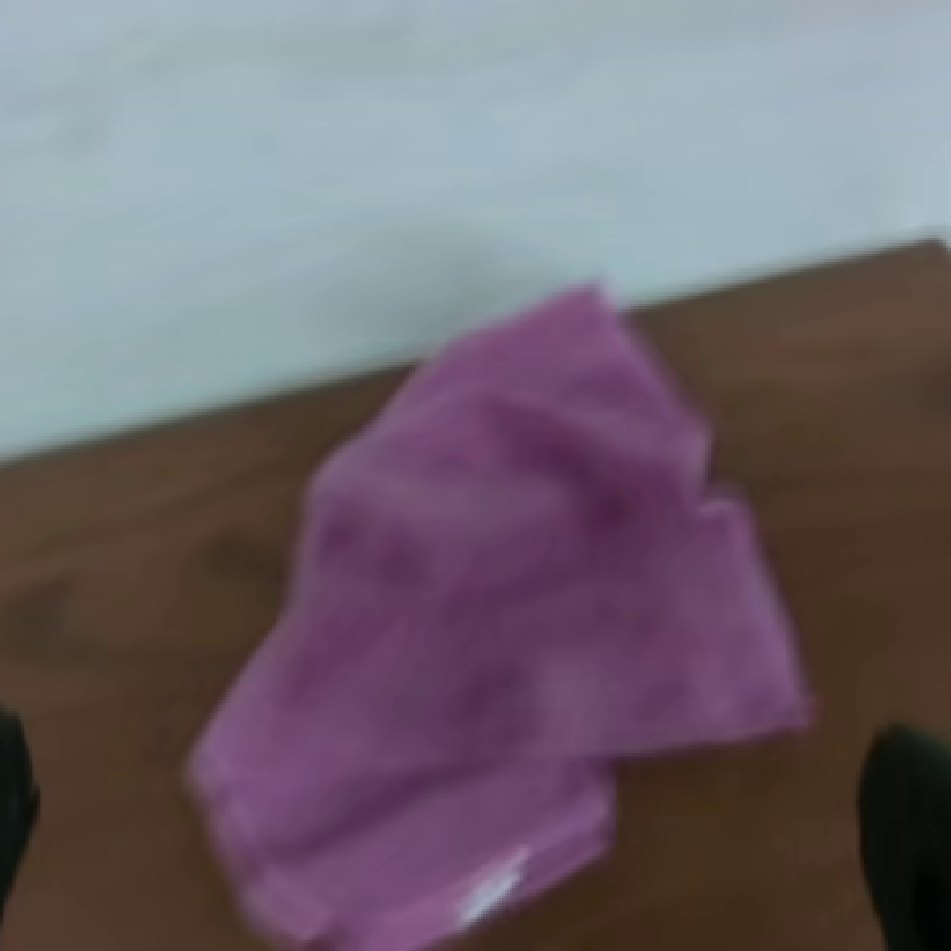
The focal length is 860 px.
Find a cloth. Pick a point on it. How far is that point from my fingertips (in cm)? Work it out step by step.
Where the fingertips would meet: pixel (436, 786), depth: about 9.5 cm
Cloth: pixel (532, 632), depth: about 30.4 cm
Forward = object depth - fingertip depth = 30.4 - 9.5 = 20.9 cm
Right of the fingertips: about 3.3 cm
Down from the fingertips: about 2.2 cm
Distance = sqrt(forward^2 + right^2 + down^2) = sqrt(20.9^2 + 3.3^2 + 2.2^2) = 21.3 cm
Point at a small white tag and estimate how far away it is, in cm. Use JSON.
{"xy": [495, 886], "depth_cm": 25.1}
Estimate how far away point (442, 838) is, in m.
0.263
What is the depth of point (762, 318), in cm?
40.1
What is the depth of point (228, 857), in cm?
25.9
